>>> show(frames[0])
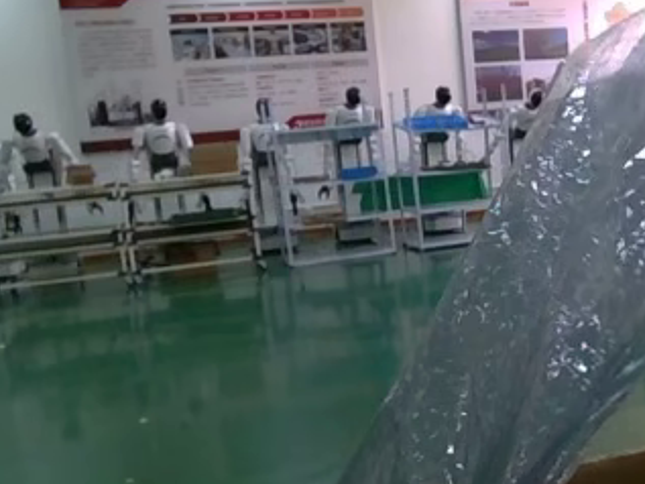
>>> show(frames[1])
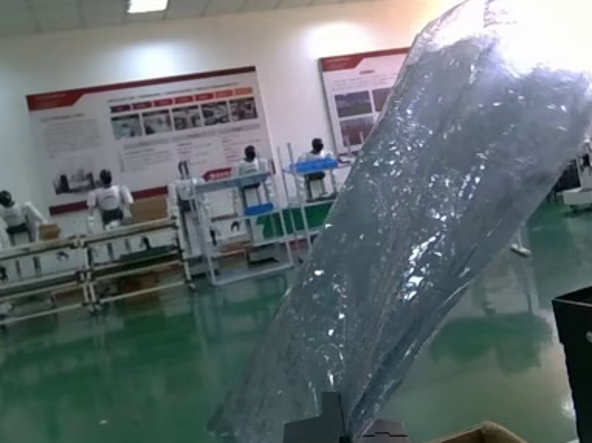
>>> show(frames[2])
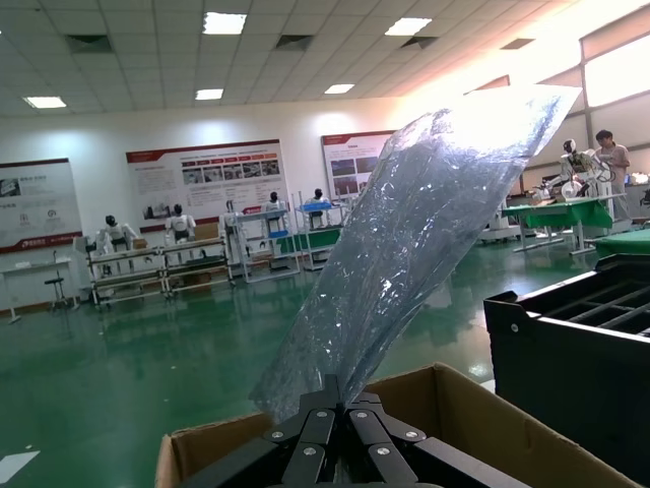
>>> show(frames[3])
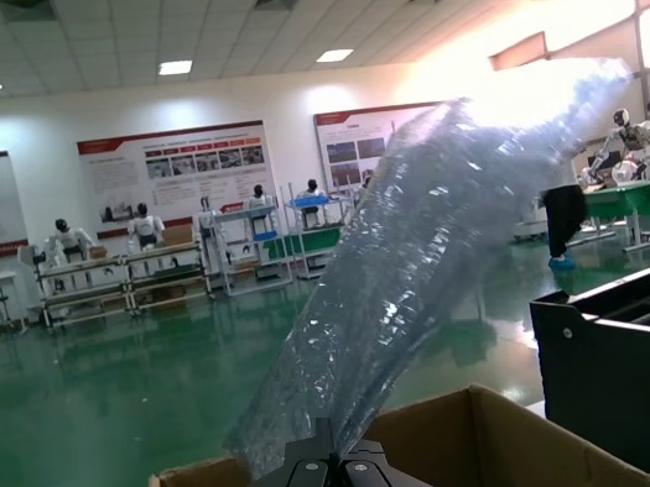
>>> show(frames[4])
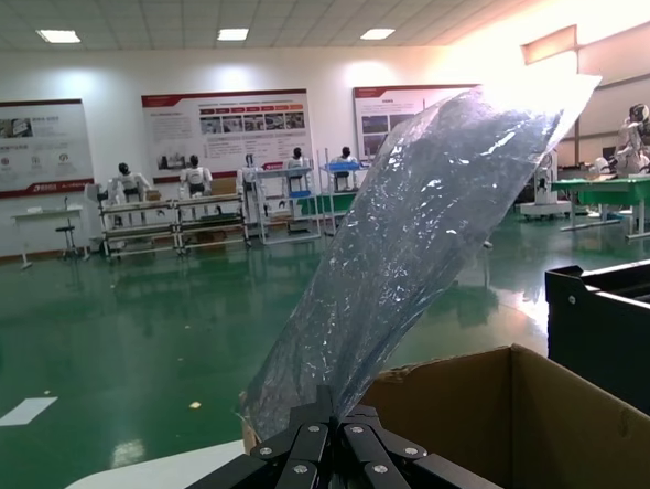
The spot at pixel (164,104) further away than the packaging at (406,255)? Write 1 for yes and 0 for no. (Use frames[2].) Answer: 1
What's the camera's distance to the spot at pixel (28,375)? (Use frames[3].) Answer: Maybe 4.01 m.
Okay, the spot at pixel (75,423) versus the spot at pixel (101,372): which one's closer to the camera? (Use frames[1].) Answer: Going with the spot at pixel (75,423).
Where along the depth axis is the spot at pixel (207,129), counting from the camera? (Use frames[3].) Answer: I'd say 7.44 m.
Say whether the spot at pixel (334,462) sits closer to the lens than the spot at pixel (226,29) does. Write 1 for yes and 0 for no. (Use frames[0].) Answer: 1
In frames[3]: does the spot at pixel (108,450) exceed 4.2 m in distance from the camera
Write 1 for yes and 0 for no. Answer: 0
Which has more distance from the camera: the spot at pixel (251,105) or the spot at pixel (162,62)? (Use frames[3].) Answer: That's the spot at pixel (251,105).
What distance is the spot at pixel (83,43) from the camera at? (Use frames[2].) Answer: Close to 4.74 m.
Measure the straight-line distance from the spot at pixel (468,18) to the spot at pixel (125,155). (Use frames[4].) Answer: Approximately 5.88 m.
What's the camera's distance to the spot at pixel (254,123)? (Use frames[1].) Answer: That's 7.65 m.
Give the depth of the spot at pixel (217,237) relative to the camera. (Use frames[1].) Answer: Depth: 6.52 m.
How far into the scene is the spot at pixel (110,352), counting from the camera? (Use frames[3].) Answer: The depth is 4.33 m.
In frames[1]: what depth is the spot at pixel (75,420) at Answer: About 3.15 m from the camera.
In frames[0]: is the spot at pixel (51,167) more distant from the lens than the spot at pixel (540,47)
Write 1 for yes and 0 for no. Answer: 0
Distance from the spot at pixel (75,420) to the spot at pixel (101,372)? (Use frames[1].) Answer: Best guess: 0.78 m.
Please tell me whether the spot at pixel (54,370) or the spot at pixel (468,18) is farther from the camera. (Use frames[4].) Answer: The farther one is the spot at pixel (468,18).
